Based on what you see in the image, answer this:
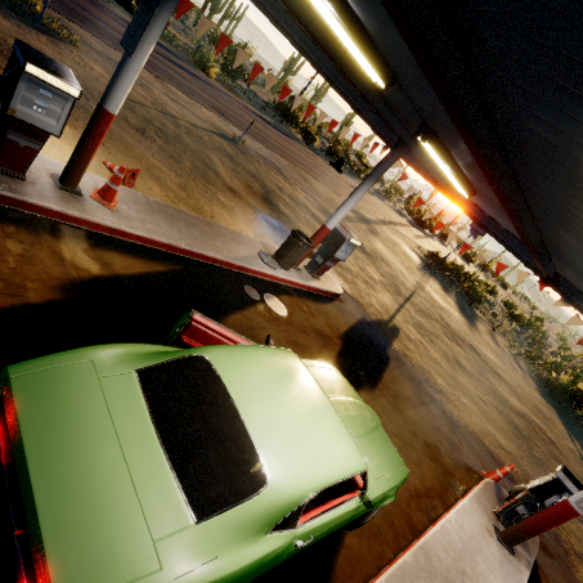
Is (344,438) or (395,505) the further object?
(395,505)

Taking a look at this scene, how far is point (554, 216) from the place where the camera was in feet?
18.7

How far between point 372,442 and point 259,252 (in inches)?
227

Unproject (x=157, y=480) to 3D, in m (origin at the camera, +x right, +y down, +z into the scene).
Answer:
(-0.89, 1.26, 2.58)

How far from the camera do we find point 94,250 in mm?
5805

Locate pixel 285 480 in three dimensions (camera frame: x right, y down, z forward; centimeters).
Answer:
(-6, 139, 297)

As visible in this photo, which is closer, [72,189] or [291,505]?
[291,505]

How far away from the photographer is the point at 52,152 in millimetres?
6946

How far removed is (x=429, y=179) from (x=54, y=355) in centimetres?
1221

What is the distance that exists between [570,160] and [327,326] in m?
7.16

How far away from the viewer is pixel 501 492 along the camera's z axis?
9.66 meters

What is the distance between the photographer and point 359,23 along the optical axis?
15.9ft

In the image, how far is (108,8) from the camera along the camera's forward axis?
20236 millimetres

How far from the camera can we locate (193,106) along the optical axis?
17.1 metres

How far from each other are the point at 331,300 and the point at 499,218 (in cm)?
453

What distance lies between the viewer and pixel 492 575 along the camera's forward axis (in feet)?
21.8

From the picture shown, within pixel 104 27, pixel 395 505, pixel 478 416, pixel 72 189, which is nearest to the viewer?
pixel 72 189

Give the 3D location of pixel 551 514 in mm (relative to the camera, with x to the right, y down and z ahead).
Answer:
(4426, 3858, 7466)

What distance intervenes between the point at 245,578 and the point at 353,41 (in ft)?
18.7

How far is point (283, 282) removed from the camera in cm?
1027

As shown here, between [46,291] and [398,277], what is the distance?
1898 cm

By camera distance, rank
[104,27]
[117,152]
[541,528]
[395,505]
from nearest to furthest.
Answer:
[395,505] < [541,528] < [117,152] < [104,27]

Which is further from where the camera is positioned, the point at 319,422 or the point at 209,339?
the point at 209,339
